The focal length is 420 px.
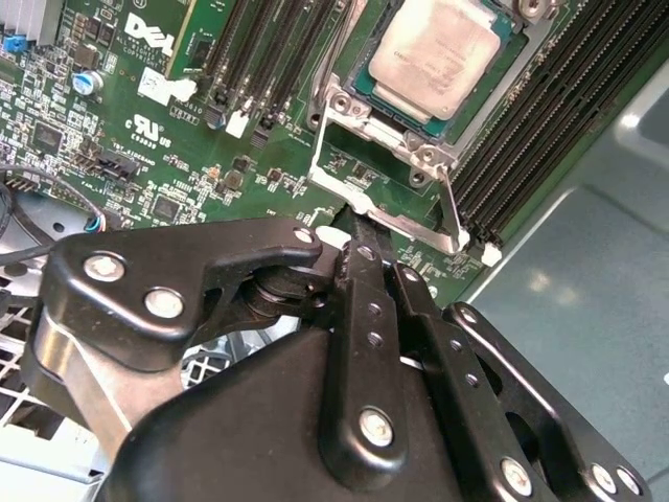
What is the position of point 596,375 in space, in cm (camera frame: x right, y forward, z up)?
(9.5, 14.9, -4.6)

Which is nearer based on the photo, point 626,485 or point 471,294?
point 626,485

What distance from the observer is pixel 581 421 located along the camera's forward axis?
0.305 feet

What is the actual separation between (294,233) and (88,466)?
15.1 centimetres

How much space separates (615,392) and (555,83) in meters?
0.13

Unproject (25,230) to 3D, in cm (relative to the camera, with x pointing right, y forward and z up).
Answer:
(-14.8, 19.7, 0.9)

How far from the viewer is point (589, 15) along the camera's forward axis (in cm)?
16.7

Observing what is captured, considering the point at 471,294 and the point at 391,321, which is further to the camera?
the point at 471,294

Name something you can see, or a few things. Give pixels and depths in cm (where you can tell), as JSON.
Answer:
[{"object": "thin locking lever", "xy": [450, 204], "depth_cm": 19.1}, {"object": "cpu cover", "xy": [389, 217]}, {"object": "green motherboard", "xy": [127, 137], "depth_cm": 18.6}]

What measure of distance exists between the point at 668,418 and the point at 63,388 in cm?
15.9

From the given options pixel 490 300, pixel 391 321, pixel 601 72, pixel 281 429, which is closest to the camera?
pixel 281 429

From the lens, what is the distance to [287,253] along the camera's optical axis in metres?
0.11

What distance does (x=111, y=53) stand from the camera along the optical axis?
169 mm

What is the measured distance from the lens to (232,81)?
172 mm

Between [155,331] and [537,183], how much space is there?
0.19 meters

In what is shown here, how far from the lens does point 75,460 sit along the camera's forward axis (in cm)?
17.6

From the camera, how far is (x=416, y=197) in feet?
0.68

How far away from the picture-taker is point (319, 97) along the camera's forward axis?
0.581 ft
